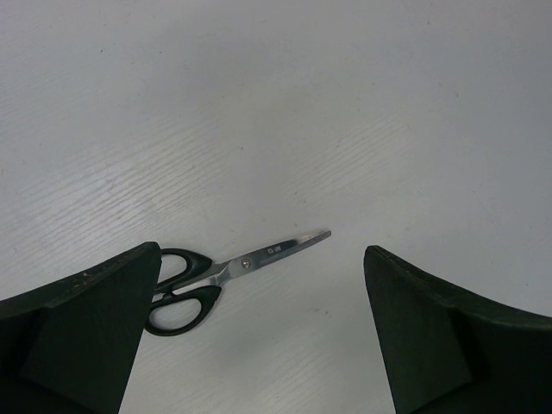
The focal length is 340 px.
Side offset from my fingertips to the scissors? Answer in m. Digits only. Use signs: + is right. -0.040
What's the z-distance of the scissors from the camera? Answer in m. Digits only. 0.256
